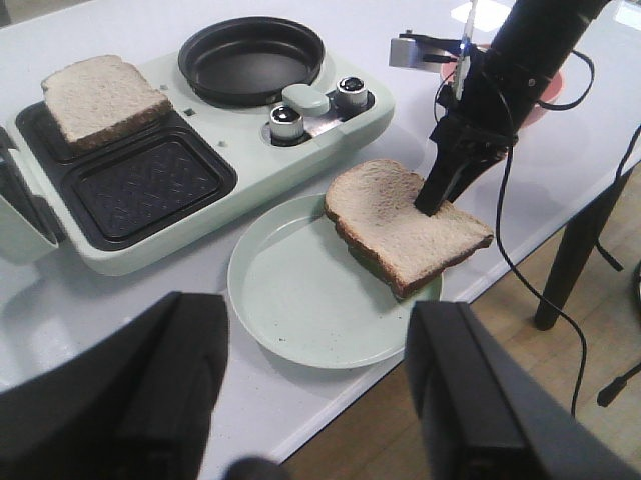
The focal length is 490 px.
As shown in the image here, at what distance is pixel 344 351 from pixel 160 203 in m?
0.20

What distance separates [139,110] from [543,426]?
50.1 cm

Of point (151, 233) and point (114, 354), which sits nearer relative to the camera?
point (114, 354)

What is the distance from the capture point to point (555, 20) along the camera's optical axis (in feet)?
1.14

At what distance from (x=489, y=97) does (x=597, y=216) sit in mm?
654

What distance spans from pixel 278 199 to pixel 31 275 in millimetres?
241

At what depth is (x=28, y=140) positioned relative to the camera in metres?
0.50

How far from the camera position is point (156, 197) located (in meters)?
0.44

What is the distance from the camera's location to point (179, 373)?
0.09m

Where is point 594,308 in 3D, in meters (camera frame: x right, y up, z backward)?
(0.705, -0.234, -1.278)

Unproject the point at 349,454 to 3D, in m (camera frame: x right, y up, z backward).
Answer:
(0.059, -0.508, -1.059)

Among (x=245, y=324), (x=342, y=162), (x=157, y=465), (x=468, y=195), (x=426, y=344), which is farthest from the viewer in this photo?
(x=342, y=162)

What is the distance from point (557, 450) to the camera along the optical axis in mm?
68

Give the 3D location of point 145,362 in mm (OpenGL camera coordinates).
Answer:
(-31, -25, -87)

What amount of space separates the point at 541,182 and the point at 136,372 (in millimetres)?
517

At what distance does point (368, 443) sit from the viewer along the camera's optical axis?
1073 millimetres

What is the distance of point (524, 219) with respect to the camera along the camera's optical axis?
1.605 feet

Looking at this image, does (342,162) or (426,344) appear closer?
(426,344)

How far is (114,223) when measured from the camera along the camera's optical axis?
0.42 meters

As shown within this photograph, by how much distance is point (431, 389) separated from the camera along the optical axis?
92mm

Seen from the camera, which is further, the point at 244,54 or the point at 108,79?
the point at 244,54

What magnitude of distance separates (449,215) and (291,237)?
0.15m

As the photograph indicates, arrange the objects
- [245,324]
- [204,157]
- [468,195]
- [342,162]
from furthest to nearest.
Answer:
[342,162]
[468,195]
[204,157]
[245,324]
